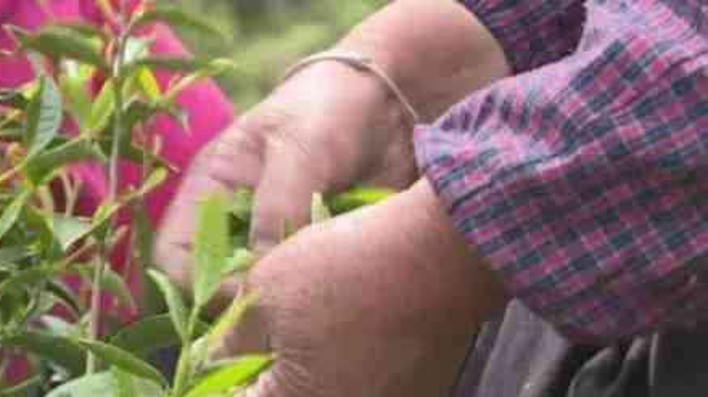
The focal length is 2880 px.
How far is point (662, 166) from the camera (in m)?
1.21
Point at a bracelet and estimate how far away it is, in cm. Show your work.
Location: (359, 66)
Edge pixels: (311, 55), (417, 111)
Size in pixels = √((417 − 311)² + (111 − 55)²) = 120 px
Physical size ≈ 6.0 cm
Depth = focal length × physical size / size in pixels = 2880 × 6.0 / 120 = 144.0 cm
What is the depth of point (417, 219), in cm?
124.1
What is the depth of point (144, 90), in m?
1.28
